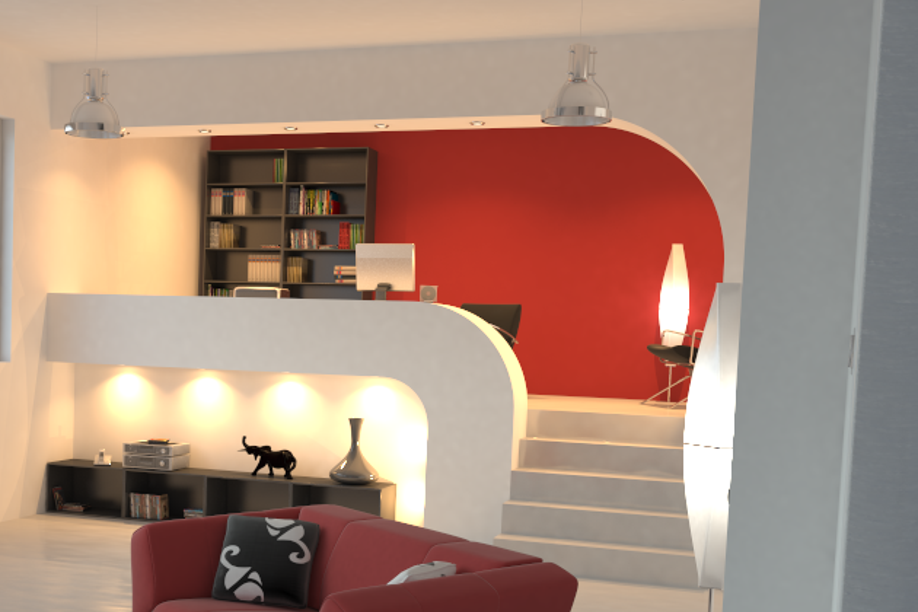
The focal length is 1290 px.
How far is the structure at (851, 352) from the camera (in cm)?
209.7
